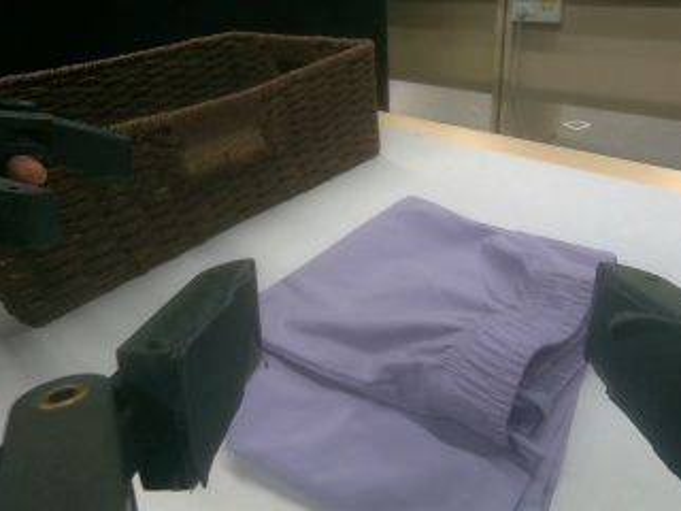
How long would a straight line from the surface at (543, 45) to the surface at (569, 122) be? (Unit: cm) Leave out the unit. 88.9
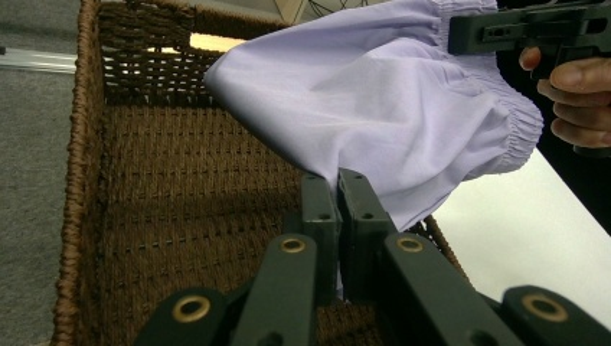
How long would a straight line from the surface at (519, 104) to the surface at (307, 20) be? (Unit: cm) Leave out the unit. 205.0
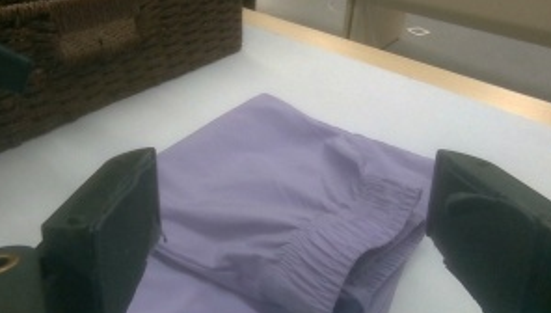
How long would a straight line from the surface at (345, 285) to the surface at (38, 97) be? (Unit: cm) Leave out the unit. 30.1
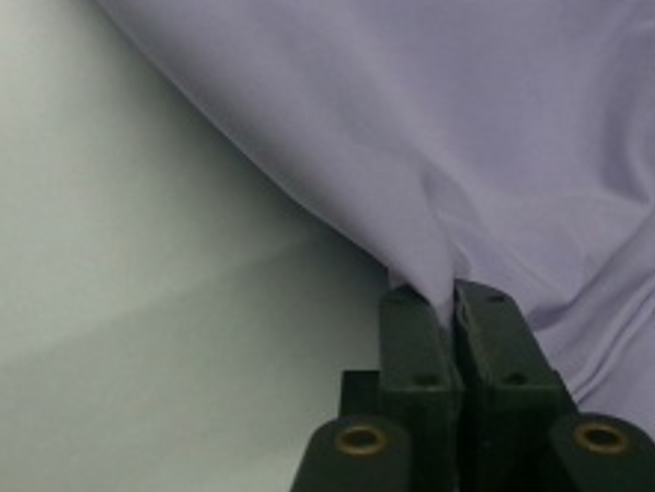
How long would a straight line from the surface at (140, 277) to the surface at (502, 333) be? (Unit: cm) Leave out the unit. 9.1
